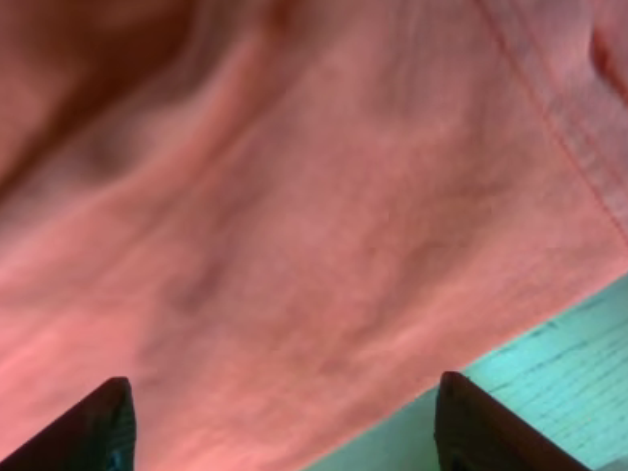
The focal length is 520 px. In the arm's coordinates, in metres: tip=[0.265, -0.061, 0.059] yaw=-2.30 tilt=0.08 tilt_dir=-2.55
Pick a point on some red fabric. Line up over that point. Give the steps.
Red fabric: pixel (233, 171)
Spot straight below the gripper: (266, 253)
Gap right in the image ≈ -0.009 m
Gap up in the image ≈ 0.025 m
Image right, in the arm's axes = (cos(yaw), sin(yaw)) = (cos(-2.30), sin(-2.30)) = (-0.666, -0.746)
Image up, in the arm's axes = (-sin(yaw), cos(yaw)) = (0.746, -0.666)
Move = gap right * image right + gap up * image up = -0.009 * (-0.666, -0.746) + 0.025 * (0.746, -0.666) = (0.025, -0.010) m
Goal = tip + move = (0.265, -0.061) + (0.025, -0.010) = (0.290, -0.071) m
Distance to move = sqrt(0.025^2 + (-0.010)^2) = 0.027 m
Lined up before the move (within 0.02 m)? 0.027 >= 0.02, so no
